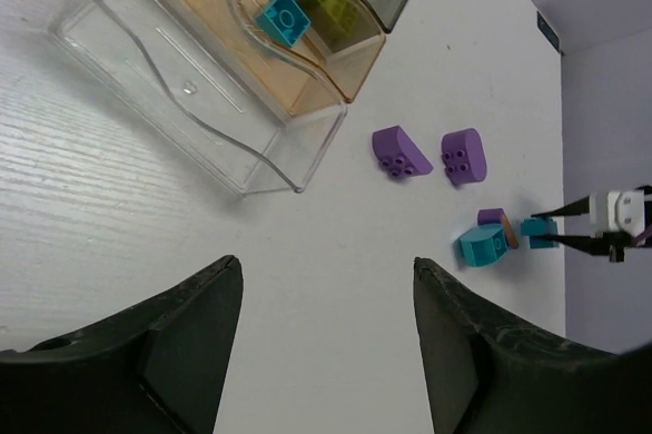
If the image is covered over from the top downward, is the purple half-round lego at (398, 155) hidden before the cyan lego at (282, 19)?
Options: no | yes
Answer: no
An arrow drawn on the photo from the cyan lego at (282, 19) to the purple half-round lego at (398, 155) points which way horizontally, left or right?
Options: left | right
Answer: right
